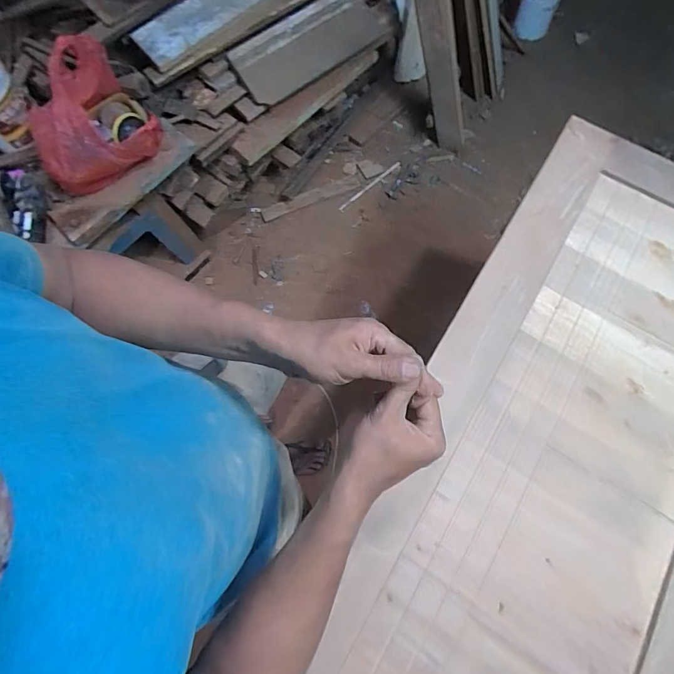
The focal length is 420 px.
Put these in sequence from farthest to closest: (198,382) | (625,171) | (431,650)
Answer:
(625,171) → (431,650) → (198,382)

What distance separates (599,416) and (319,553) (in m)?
0.56

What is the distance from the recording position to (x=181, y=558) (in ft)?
0.86

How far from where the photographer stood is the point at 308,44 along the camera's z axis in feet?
4.66

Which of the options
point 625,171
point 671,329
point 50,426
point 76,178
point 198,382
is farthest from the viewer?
point 76,178

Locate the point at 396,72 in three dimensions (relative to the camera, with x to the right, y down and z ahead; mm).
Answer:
(271, -1194, 1892)

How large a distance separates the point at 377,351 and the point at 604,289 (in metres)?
0.62

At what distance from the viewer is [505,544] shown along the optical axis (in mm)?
639

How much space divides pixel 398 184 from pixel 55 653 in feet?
5.92

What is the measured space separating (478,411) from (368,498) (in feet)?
1.25

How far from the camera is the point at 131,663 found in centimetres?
21.2

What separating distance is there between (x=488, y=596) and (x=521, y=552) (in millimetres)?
81

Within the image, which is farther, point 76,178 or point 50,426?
point 76,178

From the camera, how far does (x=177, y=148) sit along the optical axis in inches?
46.58

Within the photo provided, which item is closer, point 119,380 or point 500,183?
point 119,380

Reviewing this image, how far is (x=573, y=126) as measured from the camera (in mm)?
881

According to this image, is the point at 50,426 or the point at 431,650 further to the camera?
the point at 431,650

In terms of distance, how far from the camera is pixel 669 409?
71.0 cm

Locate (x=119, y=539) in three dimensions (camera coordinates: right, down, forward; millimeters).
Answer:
(-122, 113, 235)

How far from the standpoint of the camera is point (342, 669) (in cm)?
58.6

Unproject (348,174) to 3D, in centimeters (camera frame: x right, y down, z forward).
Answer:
(5.0, -69.6, 179.1)

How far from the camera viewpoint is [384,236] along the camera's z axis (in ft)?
5.66

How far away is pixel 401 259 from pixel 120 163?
1012mm
